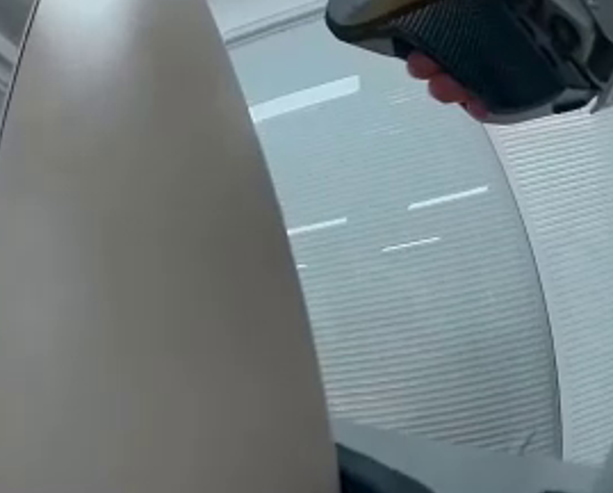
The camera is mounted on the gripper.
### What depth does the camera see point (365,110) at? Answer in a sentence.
It's 4 ft away.

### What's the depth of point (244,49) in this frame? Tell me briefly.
Roughly 5 ft from the viewpoint.

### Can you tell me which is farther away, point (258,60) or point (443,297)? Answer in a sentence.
That would be point (258,60).

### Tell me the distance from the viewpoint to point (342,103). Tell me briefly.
4 ft or so.

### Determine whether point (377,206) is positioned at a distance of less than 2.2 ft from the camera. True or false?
false

